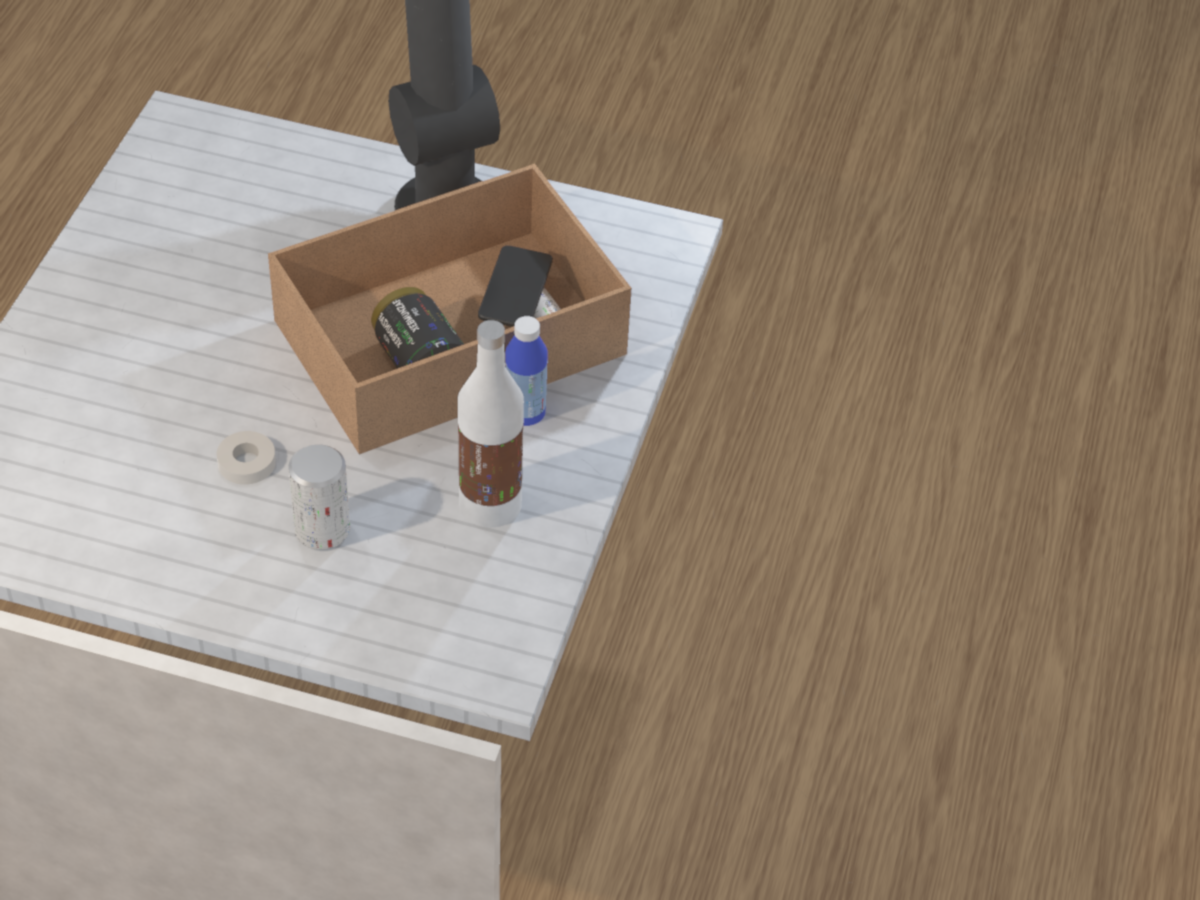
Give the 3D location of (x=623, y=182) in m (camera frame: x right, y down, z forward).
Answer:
(0.045, -0.510, 4.324)

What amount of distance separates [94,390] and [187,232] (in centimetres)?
30.4

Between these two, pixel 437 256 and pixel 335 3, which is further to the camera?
pixel 335 3

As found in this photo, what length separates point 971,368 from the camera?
13.236ft

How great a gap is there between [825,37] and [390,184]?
175.8 cm

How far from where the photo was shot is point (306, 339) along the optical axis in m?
2.829

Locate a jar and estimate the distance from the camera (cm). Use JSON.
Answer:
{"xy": [412, 327], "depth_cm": 282.2}

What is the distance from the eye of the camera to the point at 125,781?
2563mm

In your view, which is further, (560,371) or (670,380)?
(670,380)

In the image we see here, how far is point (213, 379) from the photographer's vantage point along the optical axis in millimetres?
2870

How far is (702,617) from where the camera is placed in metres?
3.644

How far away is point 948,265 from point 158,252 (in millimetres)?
1717

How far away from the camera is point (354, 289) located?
296.8cm

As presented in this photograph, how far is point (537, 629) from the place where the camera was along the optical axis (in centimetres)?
263.0

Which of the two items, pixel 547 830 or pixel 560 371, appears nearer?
pixel 560 371

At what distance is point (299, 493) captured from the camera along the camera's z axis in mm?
2621

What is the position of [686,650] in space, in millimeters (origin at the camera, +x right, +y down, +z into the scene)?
(137, 318, 3599)

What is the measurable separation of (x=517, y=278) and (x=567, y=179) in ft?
4.715

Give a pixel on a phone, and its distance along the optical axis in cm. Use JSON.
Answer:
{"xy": [515, 285], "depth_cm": 290.8}
